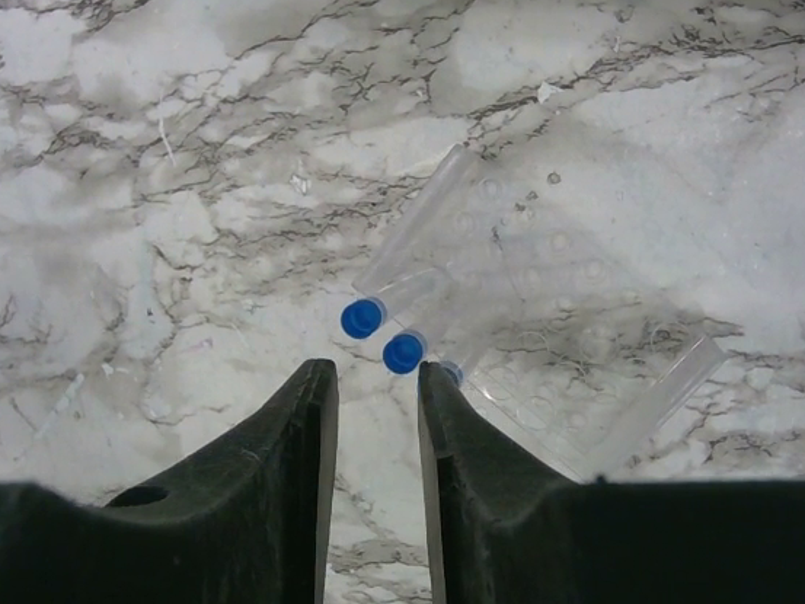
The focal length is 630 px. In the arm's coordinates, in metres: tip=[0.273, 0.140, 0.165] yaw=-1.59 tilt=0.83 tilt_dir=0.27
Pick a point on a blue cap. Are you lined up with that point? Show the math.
Blue cap: at (405, 348)
Where the gripper would land if lowered vertically: (483, 305)
Offset right in the image ≈ -0.012 m
Offset up in the image ≈ -0.006 m
Image right, in the arm's axes = (cos(yaw), sin(yaw)) = (cos(-1.59), sin(-1.59)) = (-0.019, -1.000)
Image up, in the arm's axes = (-sin(yaw), cos(yaw)) = (1.000, -0.019)
Move = offset right * image right + offset up * image up = -0.012 * (-0.019, -1.000) + (-0.006) * (1.000, -0.019) = (-0.006, 0.012) m
Target = tip + move = (0.273, 0.140) + (-0.006, 0.012) = (0.267, 0.152) m
Distance to move = sqrt((-0.006)^2 + 0.012^2) = 0.013 m
Lined up (within 0.02 m)? 0.013 < 0.02, so yes
